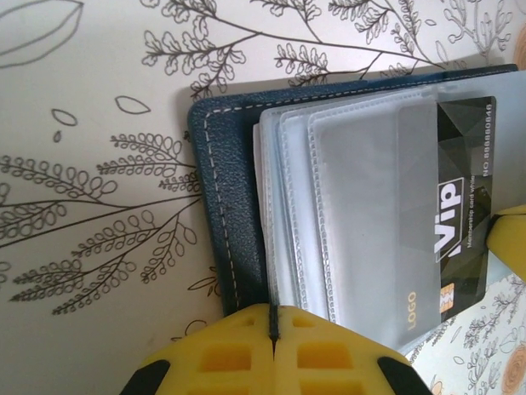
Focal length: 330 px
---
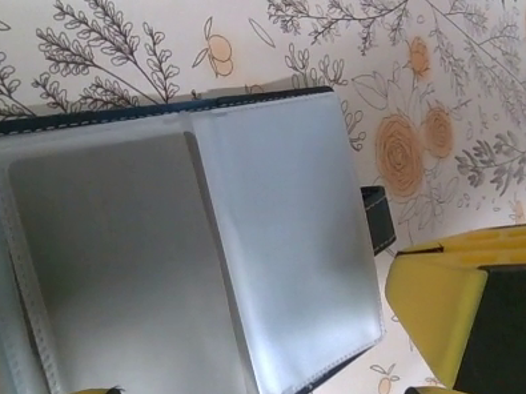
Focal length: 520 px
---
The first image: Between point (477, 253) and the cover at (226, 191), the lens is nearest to the cover at (226, 191).
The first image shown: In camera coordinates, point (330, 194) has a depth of 9.0 centimetres.
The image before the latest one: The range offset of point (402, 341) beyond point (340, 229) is 2.4 centimetres.
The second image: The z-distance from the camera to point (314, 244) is 18.0 centimetres.
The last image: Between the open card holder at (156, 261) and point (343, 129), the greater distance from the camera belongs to point (343, 129).
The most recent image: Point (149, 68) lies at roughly 15.4 centimetres from the camera.
